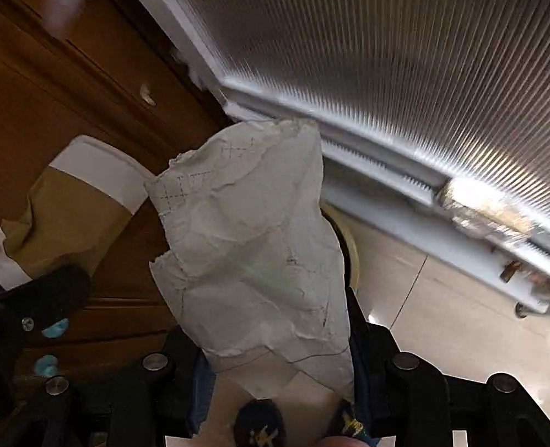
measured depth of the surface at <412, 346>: 628 mm
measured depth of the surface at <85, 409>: 61 mm
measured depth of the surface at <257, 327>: 78 mm
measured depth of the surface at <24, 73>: 199 mm
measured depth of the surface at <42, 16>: 183 mm
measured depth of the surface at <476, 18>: 130 mm
